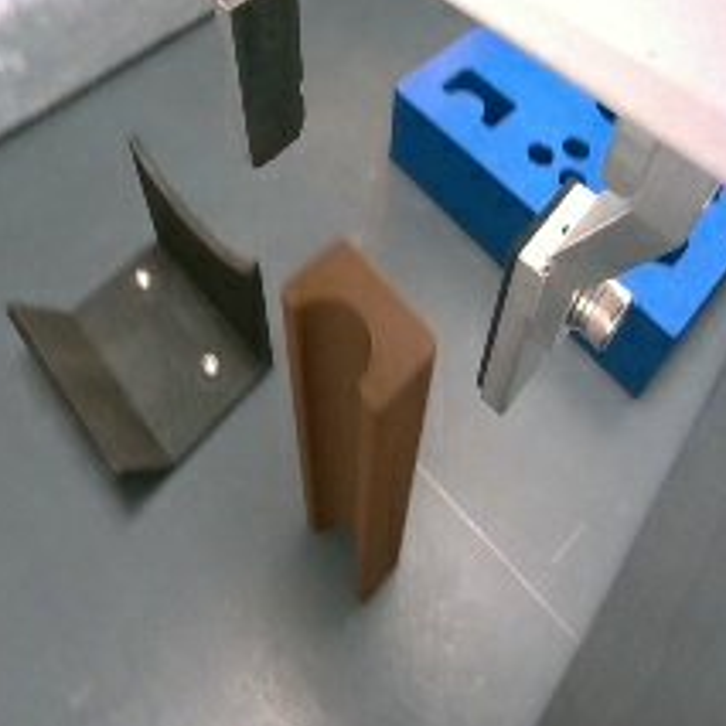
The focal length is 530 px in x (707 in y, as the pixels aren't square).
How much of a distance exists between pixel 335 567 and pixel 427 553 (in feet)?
0.166

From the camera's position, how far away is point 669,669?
0.234 meters

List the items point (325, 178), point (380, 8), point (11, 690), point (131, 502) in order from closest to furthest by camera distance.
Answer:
point (11, 690) → point (131, 502) → point (325, 178) → point (380, 8)

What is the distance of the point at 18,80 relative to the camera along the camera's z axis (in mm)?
430

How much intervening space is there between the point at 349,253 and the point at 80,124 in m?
0.374

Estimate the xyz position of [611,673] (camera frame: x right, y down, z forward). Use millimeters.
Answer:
(114, 107, 247)

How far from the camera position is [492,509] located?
305 millimetres

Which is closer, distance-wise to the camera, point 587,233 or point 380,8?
point 587,233

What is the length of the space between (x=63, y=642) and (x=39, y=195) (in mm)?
266

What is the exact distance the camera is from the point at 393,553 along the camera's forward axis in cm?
27.0

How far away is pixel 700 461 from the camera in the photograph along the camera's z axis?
301 mm

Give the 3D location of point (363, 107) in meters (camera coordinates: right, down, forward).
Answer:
(0.000, -0.168, 0.461)

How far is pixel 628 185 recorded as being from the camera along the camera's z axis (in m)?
0.101

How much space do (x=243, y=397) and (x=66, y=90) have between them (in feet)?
0.958

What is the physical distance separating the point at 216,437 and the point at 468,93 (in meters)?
0.257

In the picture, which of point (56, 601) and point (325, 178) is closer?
point (56, 601)

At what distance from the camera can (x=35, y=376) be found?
33.4 cm

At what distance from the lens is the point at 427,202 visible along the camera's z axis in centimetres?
41.1

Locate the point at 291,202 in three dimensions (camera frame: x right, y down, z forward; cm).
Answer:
(-5.5, -9.3, 40.7)

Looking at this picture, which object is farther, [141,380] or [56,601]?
[141,380]

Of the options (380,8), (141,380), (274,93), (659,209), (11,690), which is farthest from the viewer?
(380,8)

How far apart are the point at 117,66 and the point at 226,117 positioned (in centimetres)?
11.7

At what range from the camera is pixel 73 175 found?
0.415 m
